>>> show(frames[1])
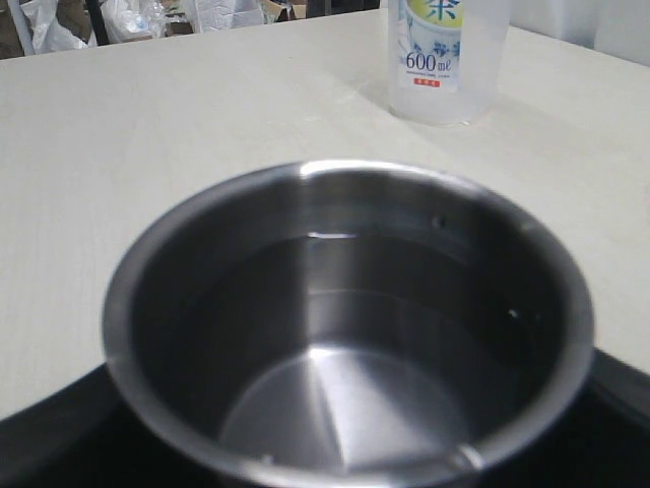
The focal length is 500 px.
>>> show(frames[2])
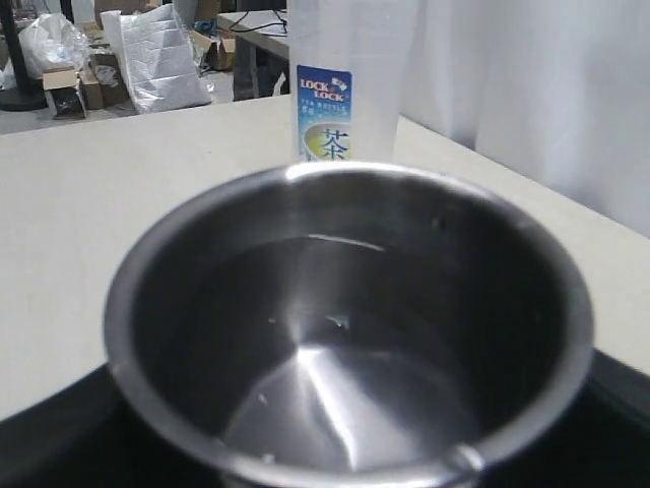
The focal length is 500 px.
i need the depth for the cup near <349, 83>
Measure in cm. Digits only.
30.8
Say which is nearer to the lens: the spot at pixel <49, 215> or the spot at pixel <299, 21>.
spot at pixel <299, 21>
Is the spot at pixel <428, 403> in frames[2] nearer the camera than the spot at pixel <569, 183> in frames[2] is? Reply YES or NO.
YES
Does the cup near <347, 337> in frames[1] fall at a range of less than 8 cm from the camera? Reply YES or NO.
NO
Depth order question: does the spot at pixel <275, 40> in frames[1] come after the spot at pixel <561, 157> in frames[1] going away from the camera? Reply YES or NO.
YES
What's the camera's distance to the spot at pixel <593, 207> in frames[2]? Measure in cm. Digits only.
43.8
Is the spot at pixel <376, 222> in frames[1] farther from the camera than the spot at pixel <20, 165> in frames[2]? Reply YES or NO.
NO
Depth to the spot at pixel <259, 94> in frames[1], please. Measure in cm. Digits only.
39.2
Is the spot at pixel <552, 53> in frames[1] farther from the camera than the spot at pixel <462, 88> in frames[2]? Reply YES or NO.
NO
